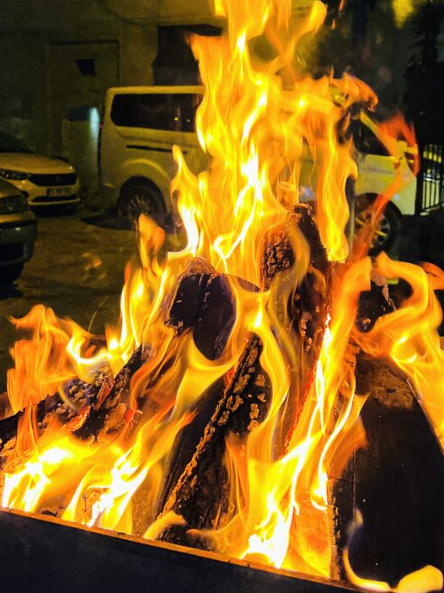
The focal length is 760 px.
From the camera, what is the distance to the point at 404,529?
2.22 m

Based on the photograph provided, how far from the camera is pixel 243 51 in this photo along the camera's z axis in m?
3.47

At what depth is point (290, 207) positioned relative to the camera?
3.26m

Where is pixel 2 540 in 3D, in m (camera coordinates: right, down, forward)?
(-0.54, 0.60, 1.96)

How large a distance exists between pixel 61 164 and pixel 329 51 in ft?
19.7

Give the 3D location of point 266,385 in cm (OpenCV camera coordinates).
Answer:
(15, 30, 264)

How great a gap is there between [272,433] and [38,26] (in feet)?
68.0

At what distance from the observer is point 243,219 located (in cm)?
339

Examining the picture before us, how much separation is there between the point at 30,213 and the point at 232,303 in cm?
682

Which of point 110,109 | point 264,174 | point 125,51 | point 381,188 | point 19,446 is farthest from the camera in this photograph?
point 125,51

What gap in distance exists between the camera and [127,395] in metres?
2.69

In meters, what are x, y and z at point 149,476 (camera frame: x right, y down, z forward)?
(-0.23, 0.56, 2.46)

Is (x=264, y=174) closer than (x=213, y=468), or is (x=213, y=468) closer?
(x=213, y=468)

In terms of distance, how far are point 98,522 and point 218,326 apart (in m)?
0.74

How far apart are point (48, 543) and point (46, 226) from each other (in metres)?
12.8

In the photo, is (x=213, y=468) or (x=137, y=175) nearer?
(x=213, y=468)

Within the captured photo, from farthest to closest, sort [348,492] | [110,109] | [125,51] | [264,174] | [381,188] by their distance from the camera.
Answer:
[125,51] > [110,109] > [381,188] > [264,174] > [348,492]

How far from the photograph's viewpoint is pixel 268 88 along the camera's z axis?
11.5 feet

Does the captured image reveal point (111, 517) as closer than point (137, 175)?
Yes

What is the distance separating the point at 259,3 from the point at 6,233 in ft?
18.7

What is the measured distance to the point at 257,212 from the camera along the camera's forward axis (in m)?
3.36

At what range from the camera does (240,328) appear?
2671mm

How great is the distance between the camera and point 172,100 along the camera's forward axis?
43.5 ft
